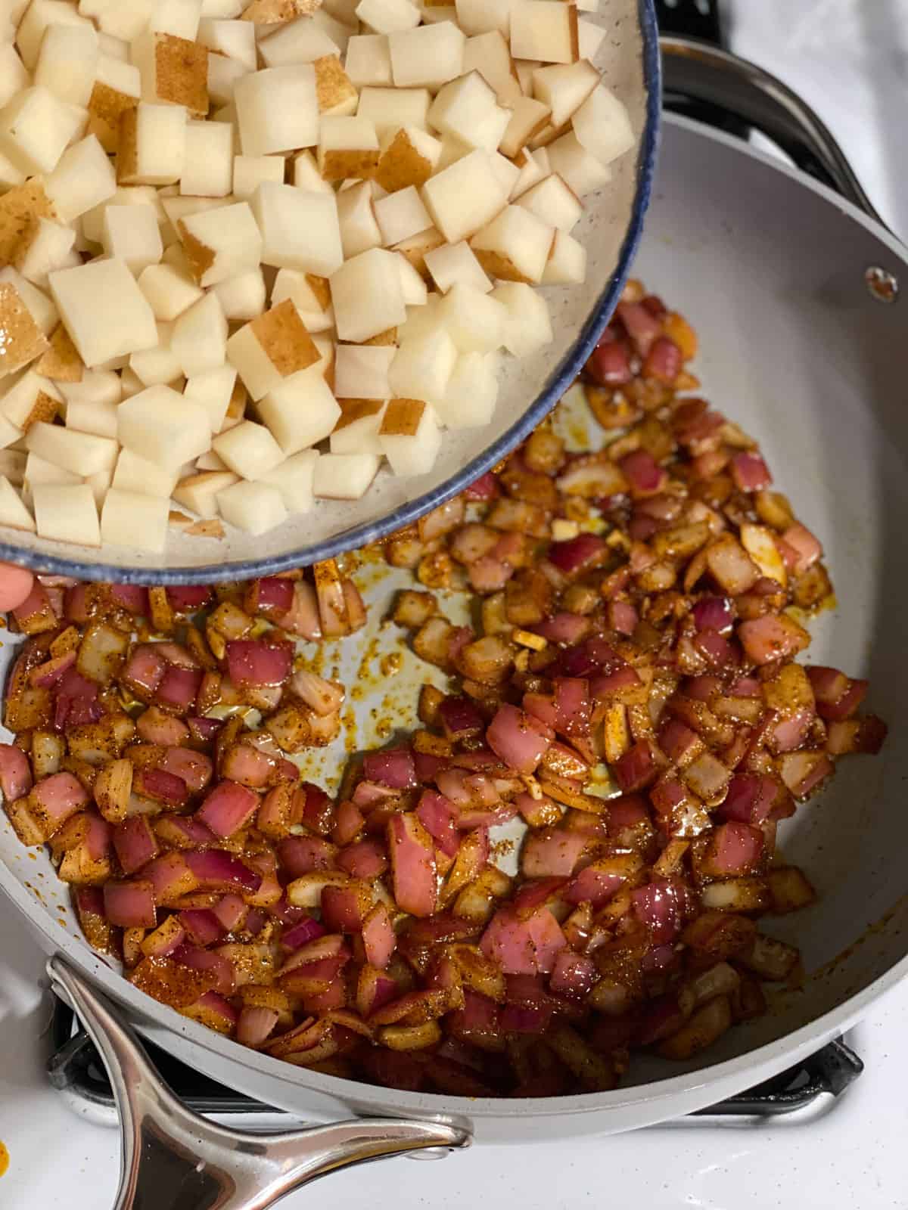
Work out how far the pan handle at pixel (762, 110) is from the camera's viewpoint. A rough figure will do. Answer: 590 mm.
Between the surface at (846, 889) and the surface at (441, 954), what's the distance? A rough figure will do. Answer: 121 mm.
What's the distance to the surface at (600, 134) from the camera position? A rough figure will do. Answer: 474 mm.
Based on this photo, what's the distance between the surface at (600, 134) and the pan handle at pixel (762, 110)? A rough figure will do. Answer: 137 mm.
